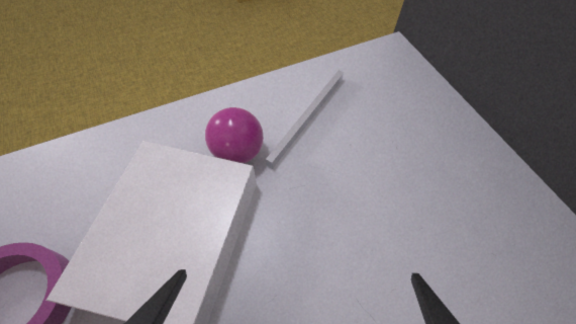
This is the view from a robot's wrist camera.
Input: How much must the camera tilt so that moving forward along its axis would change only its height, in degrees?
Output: 32°
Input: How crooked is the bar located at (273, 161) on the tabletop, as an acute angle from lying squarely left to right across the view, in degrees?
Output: 57°
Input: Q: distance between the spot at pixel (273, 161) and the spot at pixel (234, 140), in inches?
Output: 2.3 inches
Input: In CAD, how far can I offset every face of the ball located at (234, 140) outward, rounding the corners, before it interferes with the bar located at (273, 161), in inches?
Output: 0.5 inches
